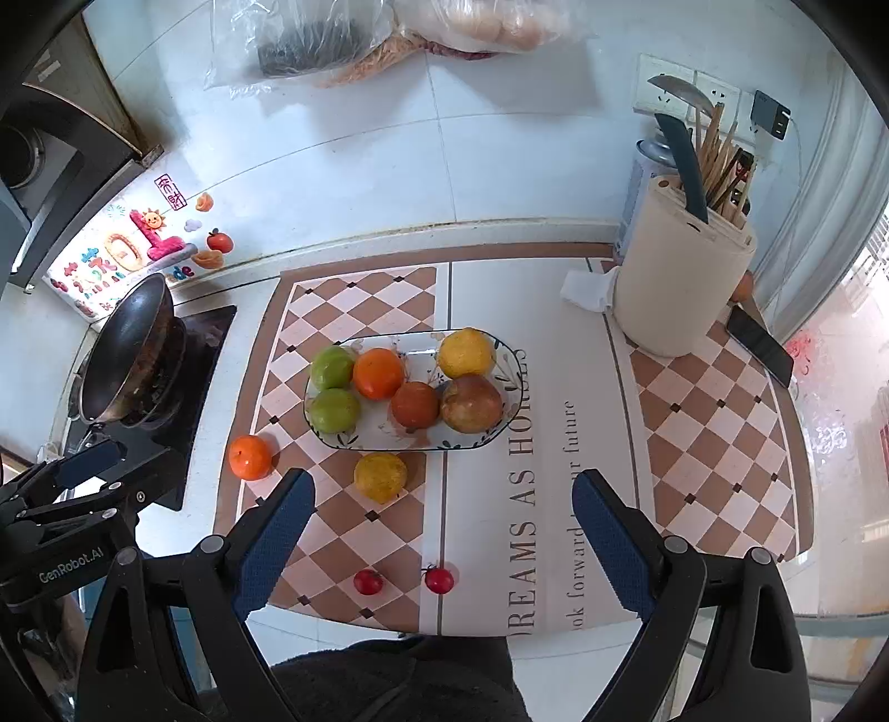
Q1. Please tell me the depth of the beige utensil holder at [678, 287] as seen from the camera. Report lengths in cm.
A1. 30.9

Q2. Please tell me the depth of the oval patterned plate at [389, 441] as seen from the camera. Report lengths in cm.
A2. 39.9

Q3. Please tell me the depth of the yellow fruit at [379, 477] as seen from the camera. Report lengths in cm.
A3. 34.4

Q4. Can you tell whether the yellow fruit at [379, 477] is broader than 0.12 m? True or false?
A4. False.

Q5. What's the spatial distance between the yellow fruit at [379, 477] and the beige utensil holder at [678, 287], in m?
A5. 0.390

